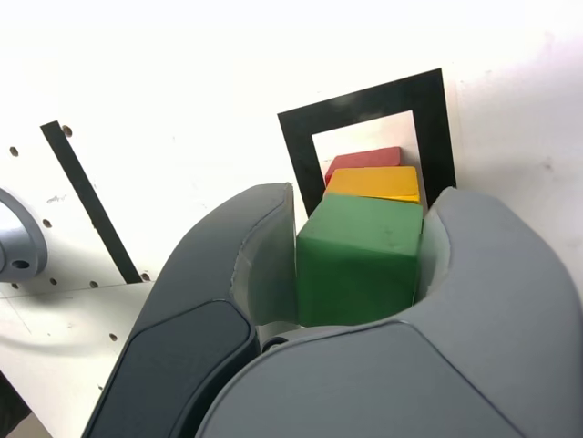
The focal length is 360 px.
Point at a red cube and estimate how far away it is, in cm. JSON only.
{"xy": [363, 161], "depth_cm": 21.1}
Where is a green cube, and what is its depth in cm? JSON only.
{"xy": [360, 259], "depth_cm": 10.9}
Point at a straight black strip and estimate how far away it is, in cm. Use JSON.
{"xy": [86, 196], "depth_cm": 29.7}
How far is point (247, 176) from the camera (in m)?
0.251
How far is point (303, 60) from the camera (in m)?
0.209
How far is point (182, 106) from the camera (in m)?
0.240
